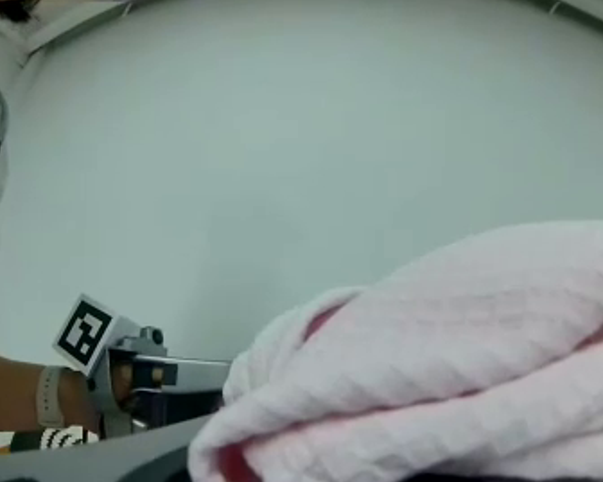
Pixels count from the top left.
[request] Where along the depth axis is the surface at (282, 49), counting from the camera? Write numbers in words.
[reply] ninety-seven centimetres
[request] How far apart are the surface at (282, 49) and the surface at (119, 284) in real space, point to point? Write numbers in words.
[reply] one hundred five centimetres
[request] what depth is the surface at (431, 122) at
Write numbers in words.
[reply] eighty-two centimetres
